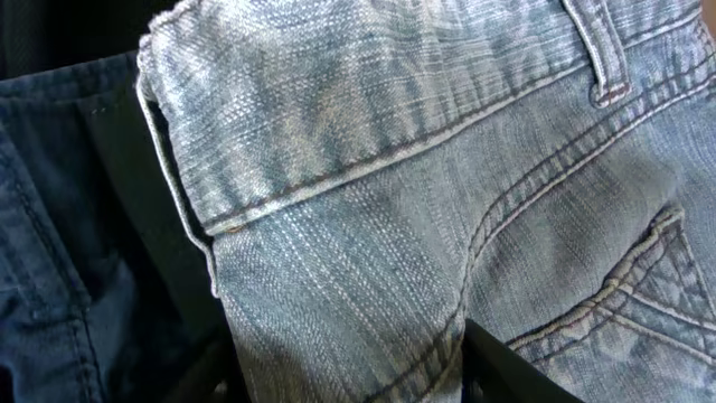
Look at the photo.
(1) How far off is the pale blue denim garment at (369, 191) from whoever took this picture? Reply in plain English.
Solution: The range from the camera to the pale blue denim garment at (369, 191) is 86mm.
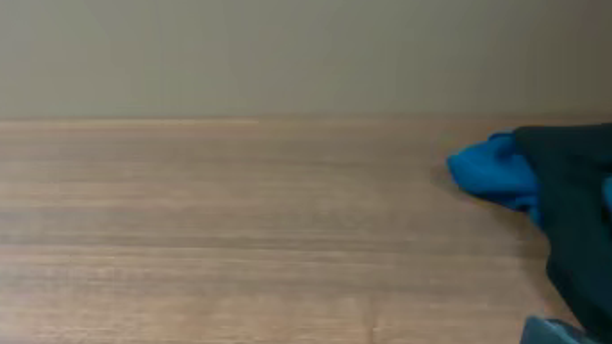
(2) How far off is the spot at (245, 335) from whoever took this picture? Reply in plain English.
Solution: The range from the camera to the spot at (245, 335) is 356mm.
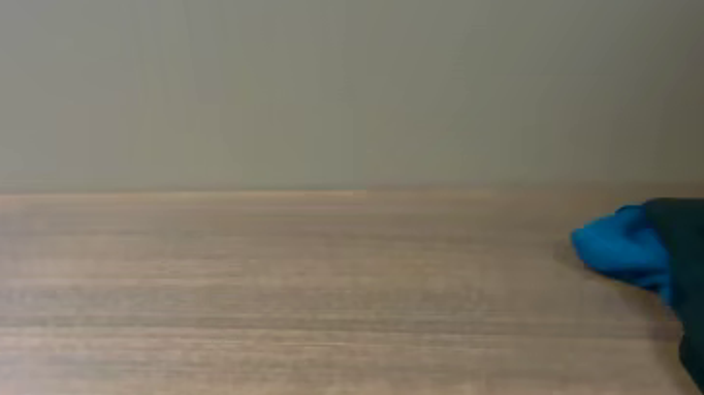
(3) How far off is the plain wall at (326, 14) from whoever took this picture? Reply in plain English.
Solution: The range from the camera to the plain wall at (326, 14) is 554mm.
